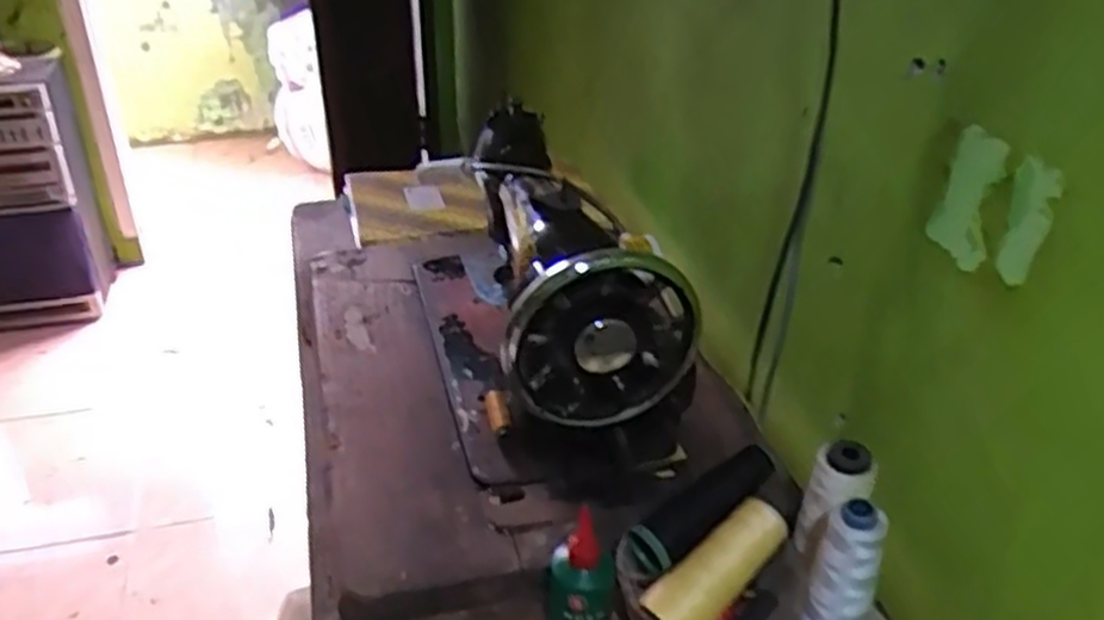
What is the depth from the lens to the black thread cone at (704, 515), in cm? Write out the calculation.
Edges: (632, 565), (770, 457)
Actual span across the view ~ 12.2 cm
Apparent span = sqrt((770 - 632)**2 + (565 - 457)**2) = 175 px
Focal length ~ 910 px
Distance from the camera = focal length * actual span / apparent span = 910 * 12.2 / 175 = 63.4 cm
